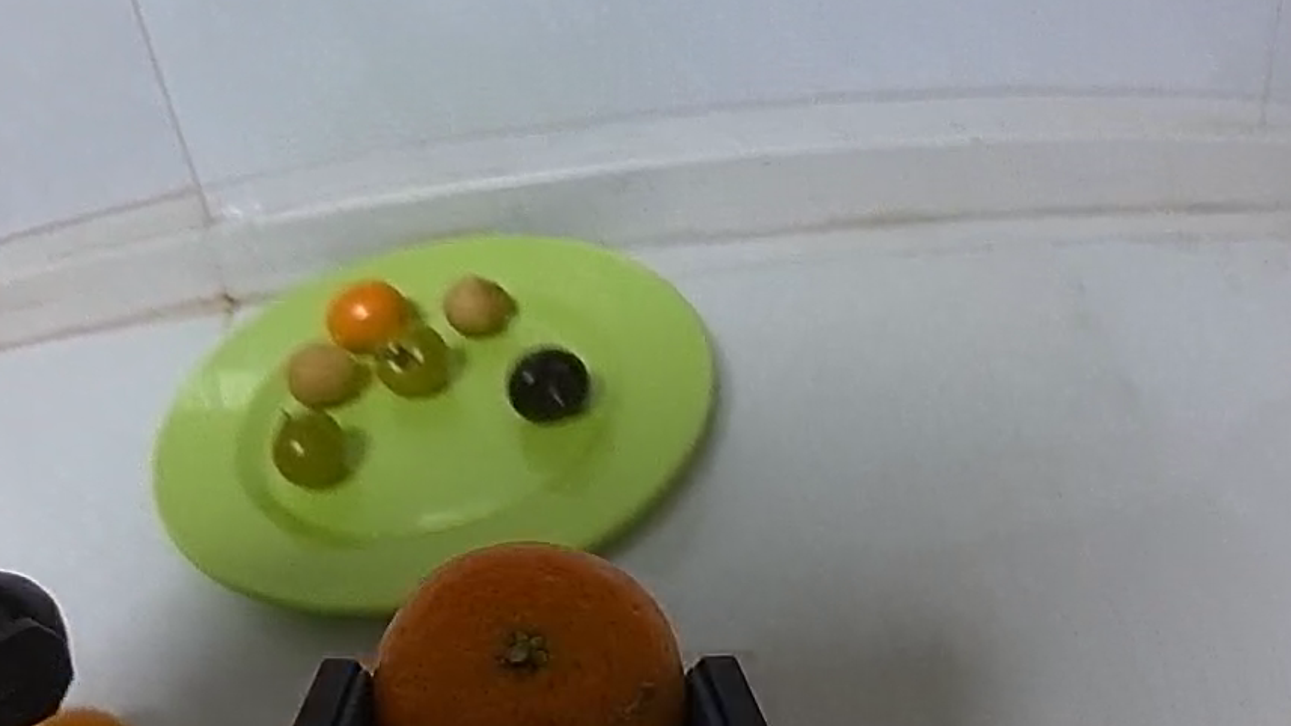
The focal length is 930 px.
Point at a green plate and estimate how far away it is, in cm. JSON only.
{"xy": [636, 452], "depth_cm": 31.2}
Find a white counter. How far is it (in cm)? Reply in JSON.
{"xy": [1043, 603], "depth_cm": 25.1}
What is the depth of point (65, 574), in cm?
33.6
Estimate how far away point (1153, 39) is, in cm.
36.0
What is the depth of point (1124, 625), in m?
0.238
